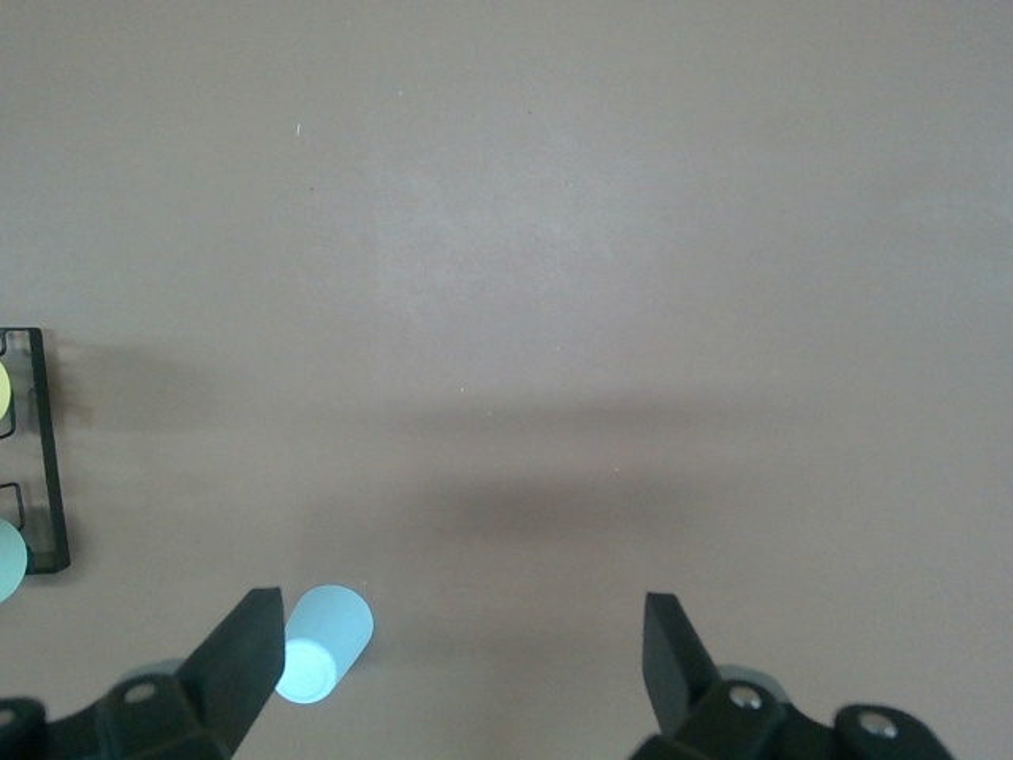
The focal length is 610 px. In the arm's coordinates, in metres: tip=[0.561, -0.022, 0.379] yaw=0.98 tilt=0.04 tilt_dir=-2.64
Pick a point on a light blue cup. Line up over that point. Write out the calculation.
Light blue cup: at (328, 629)
Going straight down, the gripper lands at: (508, 407)
Offset right in the picture: about -0.151 m
Offset up in the picture: about -0.181 m
Picture right, in the arm's axes = (cos(yaw), sin(yaw)) = (cos(0.98), sin(0.98)) = (0.557, 0.830)
Picture up, in the arm's axes = (-sin(yaw), cos(yaw)) = (-0.830, 0.557)
Move = offset right * picture right + offset up * picture up = -0.151 * (0.557, 0.830) + (-0.181) * (-0.830, 0.557) = (0.066, -0.226) m
New position = tip + move = (0.561, -0.022) + (0.066, -0.226) = (0.627, -0.248) m
Distance to move = sqrt(0.066^2 + (-0.226)^2) = 0.235 m
Already lined up (within 0.02 m)? 0.235 >= 0.02, so no
